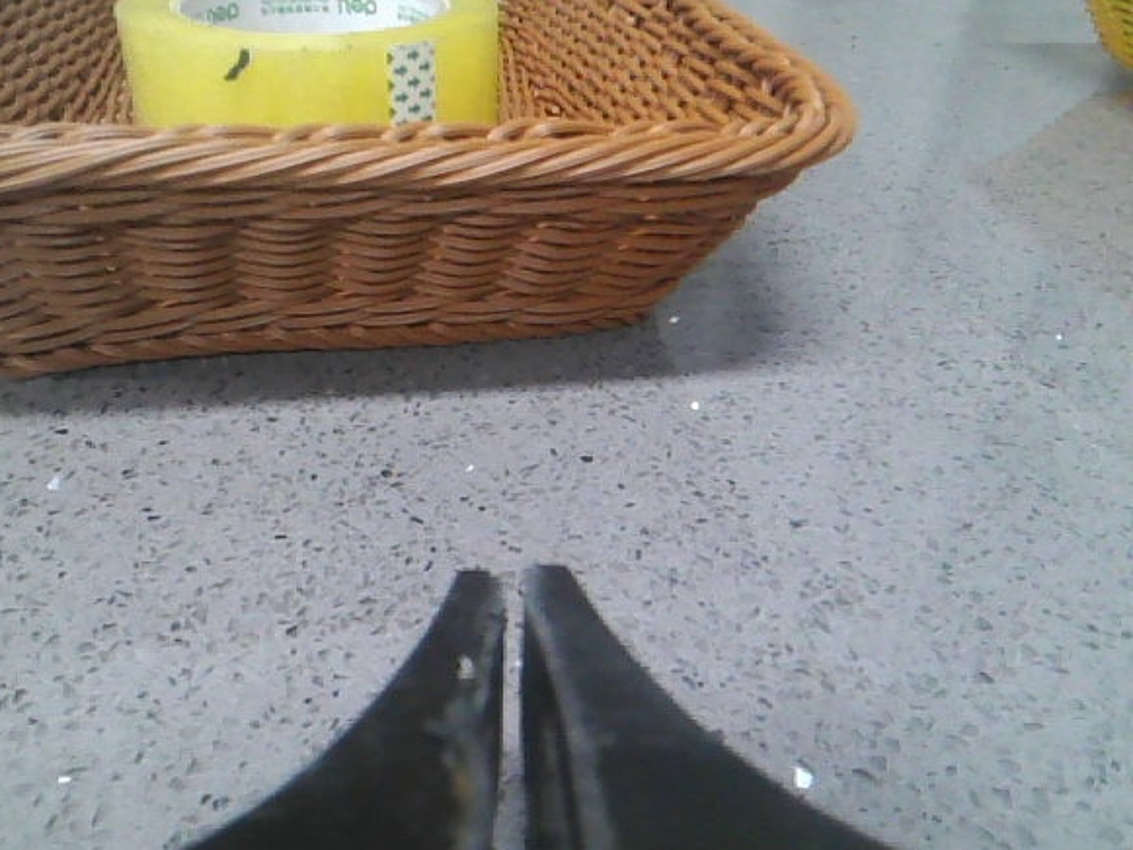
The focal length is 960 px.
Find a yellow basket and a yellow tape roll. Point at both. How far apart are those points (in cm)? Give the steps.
Yellow basket: pixel (1114, 24), depth ≈ 45.5 cm
Yellow tape roll: pixel (277, 53), depth ≈ 23.8 cm
Gap across the image ≈ 35.3 cm
Depth gap = 45.5 - 23.8 = 21.7 cm
Straight-line distance = √(gap across the image² + depth gap²) = √(35.3² + 21.7²) = 41.4 cm
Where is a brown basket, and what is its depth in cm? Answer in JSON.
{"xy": [82, 238], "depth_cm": 19.2}
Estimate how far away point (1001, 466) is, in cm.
22.0
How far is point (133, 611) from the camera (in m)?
0.173
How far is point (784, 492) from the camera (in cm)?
20.9
